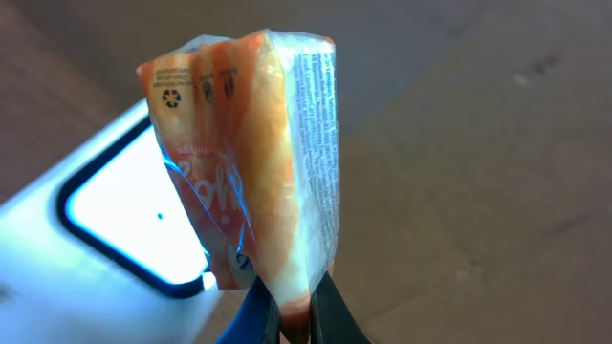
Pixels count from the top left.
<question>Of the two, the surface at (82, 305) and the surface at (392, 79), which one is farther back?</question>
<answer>The surface at (392, 79)</answer>
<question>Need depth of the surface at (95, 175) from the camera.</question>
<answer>5.1 inches</answer>
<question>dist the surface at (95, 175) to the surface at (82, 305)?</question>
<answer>2.0 inches</answer>
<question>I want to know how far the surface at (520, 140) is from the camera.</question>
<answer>7.2 inches</answer>
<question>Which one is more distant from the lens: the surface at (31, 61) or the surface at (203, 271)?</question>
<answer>The surface at (31, 61)</answer>
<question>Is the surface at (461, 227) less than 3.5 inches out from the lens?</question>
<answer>No</answer>
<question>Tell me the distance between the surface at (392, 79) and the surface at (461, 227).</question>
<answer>4.5 inches</answer>
